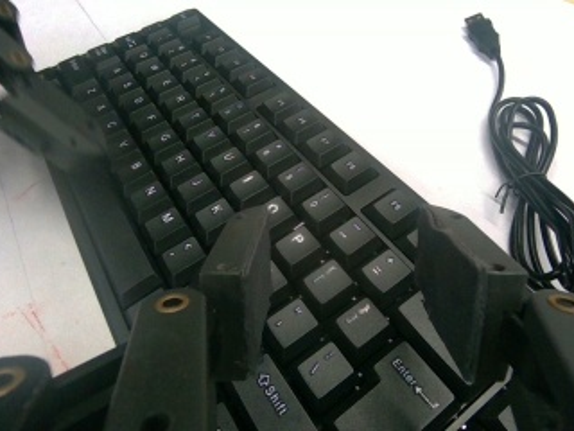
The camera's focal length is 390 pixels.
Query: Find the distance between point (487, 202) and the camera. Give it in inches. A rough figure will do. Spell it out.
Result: seven inches
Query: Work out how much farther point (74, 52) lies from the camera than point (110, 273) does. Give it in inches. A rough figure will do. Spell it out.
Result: five inches
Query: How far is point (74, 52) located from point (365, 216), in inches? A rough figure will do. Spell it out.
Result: ten inches
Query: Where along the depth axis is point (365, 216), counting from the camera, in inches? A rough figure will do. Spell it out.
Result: six inches
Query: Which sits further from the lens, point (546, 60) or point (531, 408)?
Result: point (546, 60)
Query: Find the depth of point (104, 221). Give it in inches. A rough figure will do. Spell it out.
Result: seven inches
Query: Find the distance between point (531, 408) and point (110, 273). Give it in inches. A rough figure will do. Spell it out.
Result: six inches
